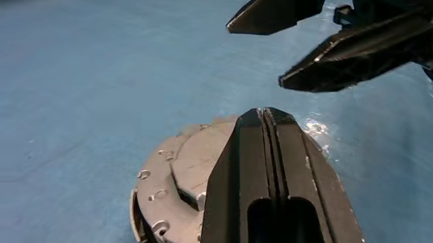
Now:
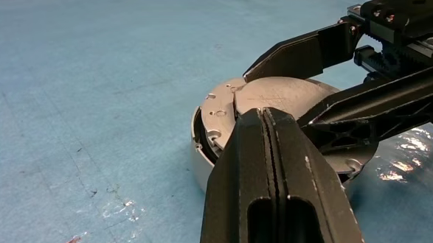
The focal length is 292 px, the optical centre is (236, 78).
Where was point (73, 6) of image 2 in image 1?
out of view
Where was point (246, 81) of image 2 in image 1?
[180, 142]
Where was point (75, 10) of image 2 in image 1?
out of view
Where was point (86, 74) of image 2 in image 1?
out of view
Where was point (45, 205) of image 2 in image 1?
out of view
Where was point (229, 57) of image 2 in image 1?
[144, 93]
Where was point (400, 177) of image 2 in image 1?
hidden
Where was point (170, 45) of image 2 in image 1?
[69, 91]
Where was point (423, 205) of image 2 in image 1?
[367, 219]
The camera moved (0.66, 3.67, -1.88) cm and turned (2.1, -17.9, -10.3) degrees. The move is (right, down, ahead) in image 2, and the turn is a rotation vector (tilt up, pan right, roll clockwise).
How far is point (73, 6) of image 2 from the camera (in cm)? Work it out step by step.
Match in image 1: out of view, so can't triangulate
Estimated depth ≈ 36.3 cm
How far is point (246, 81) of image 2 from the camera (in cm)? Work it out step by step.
Match in image 1: (180, 142)
Lens distortion: small
With the camera's turn undone = (180, 142) rotated by (-2.1, 17.9, 10.3) degrees = (260, 149)
Parallax in y = 149 - 81 = 68 px
Pixels from centre = 149 - 78 = 71 px
Depth = (focal length * move down - pixels from centre * move ahead) / parallax = (292 * 3.67 - 71 * (-1.88)) / 68 = (1071.64 - (-133.48)) / 68 = 1205.12 / 68 = 17.7 cm
